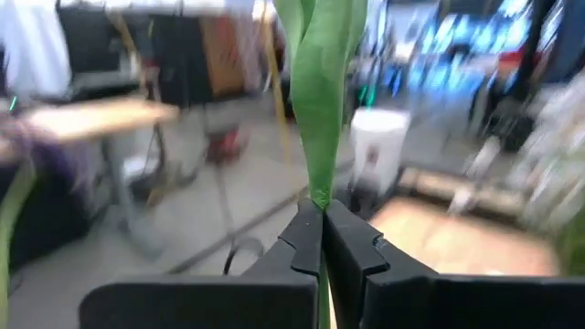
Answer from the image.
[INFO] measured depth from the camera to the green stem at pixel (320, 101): 104mm
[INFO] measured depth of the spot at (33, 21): 2339mm
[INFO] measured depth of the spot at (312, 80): 103mm
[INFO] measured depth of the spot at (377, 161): 2416mm
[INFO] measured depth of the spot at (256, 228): 2145mm
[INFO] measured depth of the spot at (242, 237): 2036mm
